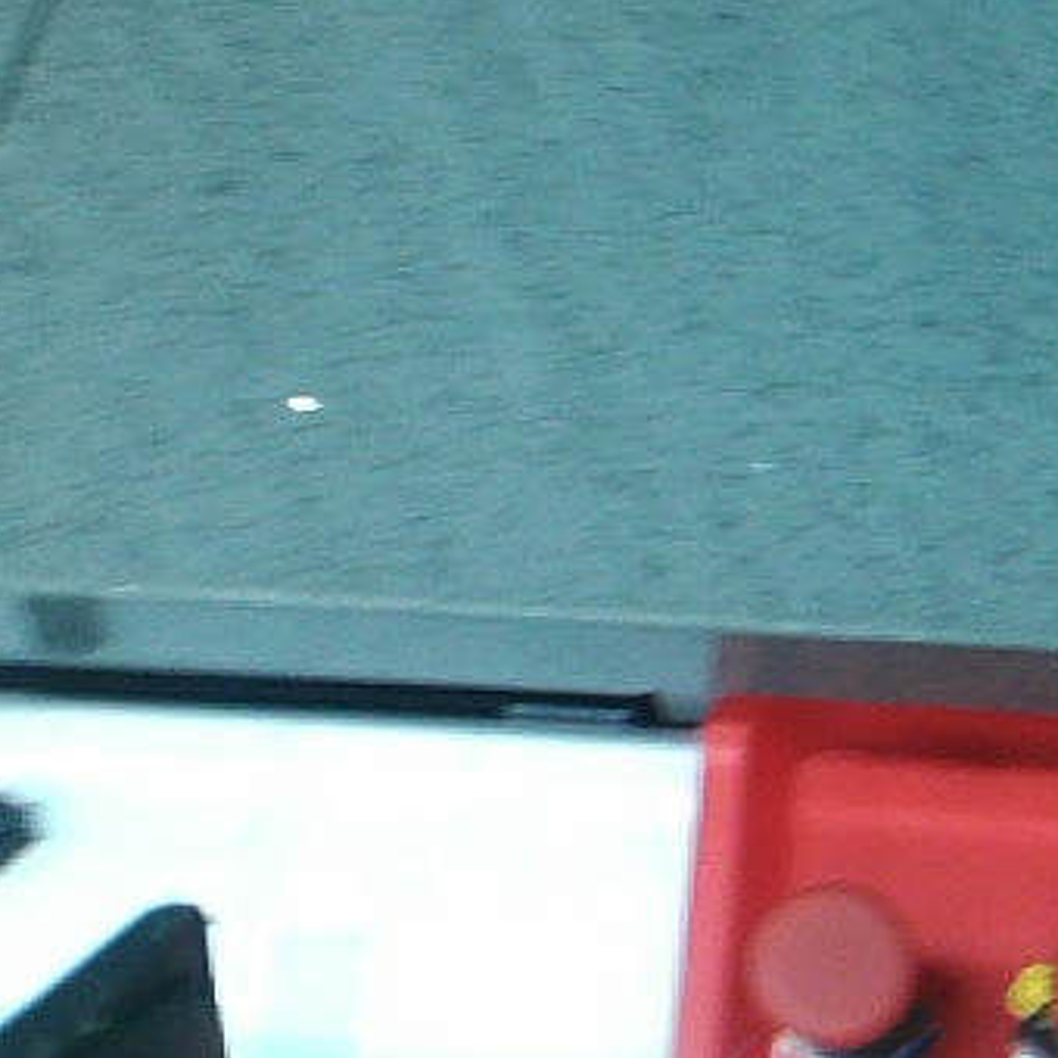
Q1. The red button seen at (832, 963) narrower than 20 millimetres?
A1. No

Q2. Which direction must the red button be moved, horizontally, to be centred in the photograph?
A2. left

